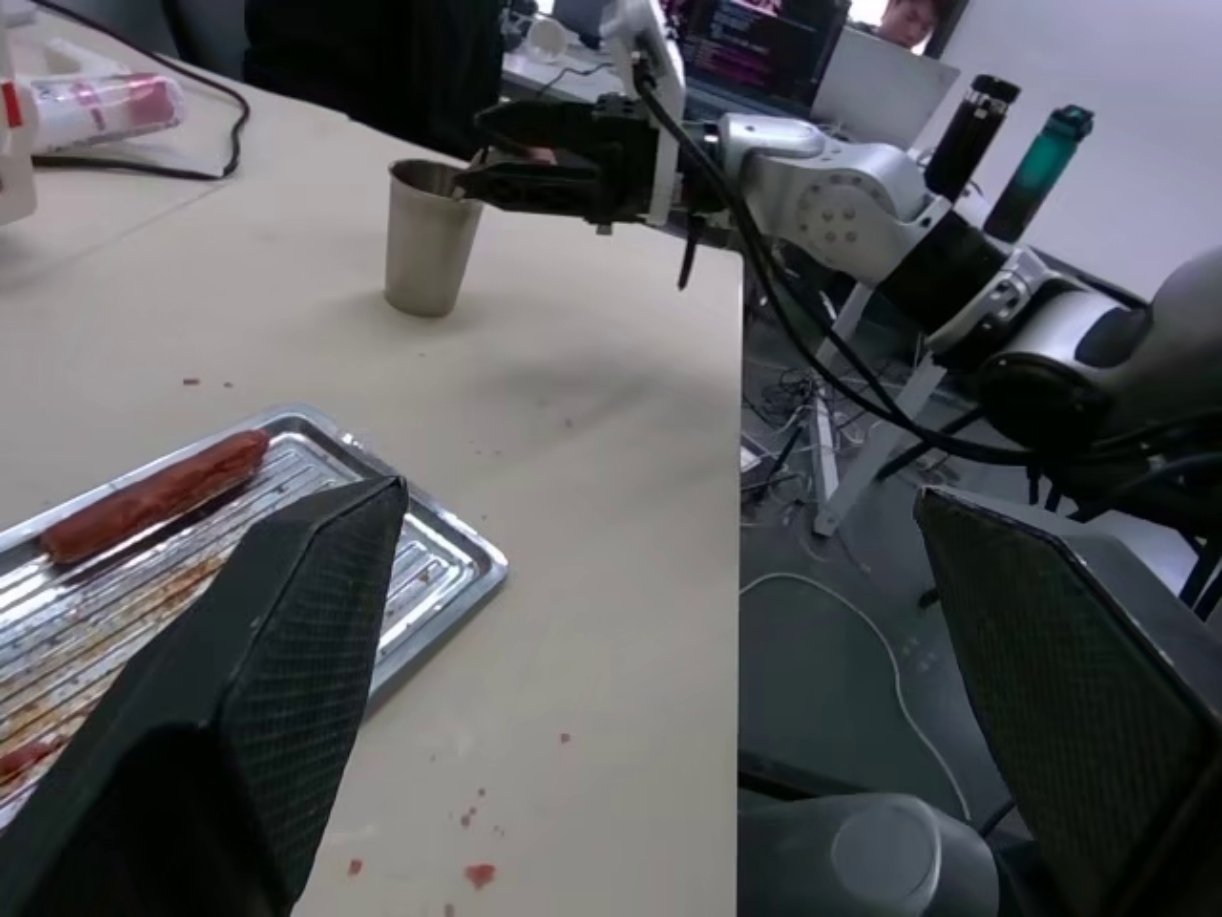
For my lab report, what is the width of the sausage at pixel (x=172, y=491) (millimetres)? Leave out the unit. 18
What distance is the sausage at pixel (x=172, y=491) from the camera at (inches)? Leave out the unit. 11.5
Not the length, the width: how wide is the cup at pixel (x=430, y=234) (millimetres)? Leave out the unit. 50
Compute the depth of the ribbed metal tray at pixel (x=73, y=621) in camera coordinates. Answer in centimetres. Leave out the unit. 24.8
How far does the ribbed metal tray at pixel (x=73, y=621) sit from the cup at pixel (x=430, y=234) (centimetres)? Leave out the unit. 28.6
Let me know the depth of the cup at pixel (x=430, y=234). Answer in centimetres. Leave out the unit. 44.9
